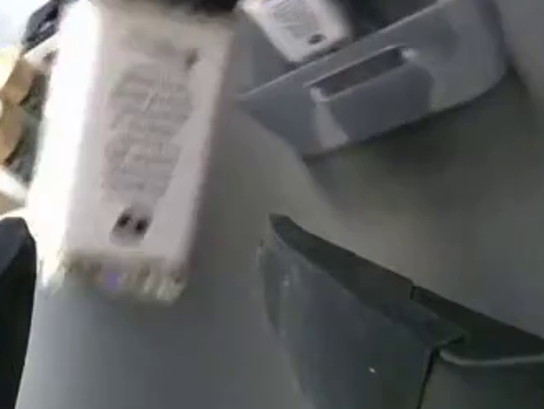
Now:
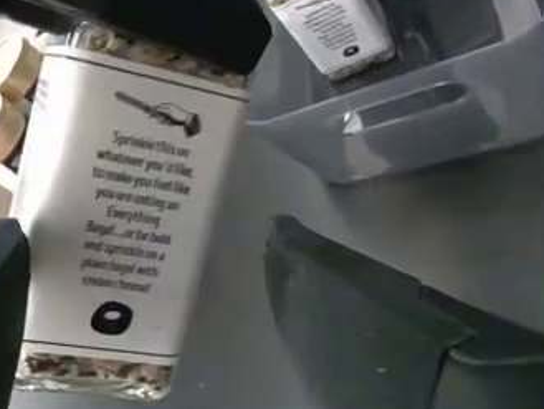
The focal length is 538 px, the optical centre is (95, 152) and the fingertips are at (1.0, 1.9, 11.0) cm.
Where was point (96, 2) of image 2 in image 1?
out of view
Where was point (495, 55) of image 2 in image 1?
[432, 15]
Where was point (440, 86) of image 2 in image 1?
[390, 50]
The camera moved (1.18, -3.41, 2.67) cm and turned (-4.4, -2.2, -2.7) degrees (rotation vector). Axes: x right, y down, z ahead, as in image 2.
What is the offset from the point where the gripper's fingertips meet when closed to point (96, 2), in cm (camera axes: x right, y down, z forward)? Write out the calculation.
In image 1: out of view, so can't triangulate
Depth by eye ≈ 9.0 cm
Right of the camera = (x - centre x) × depth / focal length = (96 - 95) × 9.0 / 538 = 0.0 cm
Down from the camera = (y - centre y) × depth / focal length = (2 - 152) × 9.0 / 538 = -2.5 cm
Offset = (right, down, depth) - fingertips = (0.0, -2.5, 9.0) - (1.0, 1.9, 11.0) = (-1.0, -4.4, -2.0) cm
If I closed now, would that point be between the fingertips? no
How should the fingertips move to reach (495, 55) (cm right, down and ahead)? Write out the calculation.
In image 1: (432, 15)
Lens distortion: small
Without the rotation = (432, 15) rotated by (4.4, 2.2, 2.7) degrees = (477, -17)
Shift in y = -17 - 55 = -72 px
Pixels from centre = -17 - 152 = -169 px
Depth = (focal length × move down - pixels from centre × move ahead) / shift = (538 × (-3.41) - (-169) × 2.67) / (-72) = (-1834.58 - (-451.23)) / (-72) = -1383.35 / (-72) = 19.2 cm
Right of the camera ≈ 14.5 cm
Down from the camera ≈ -3.5 cm
Offset = (right, down, depth) - fingertips = (14.5, -3.5, 19.2) - (1.0, 1.9, 11.0) = (13.5, -5.4, 8.2) cm
If I closed now, would that point be between the fingertips? no
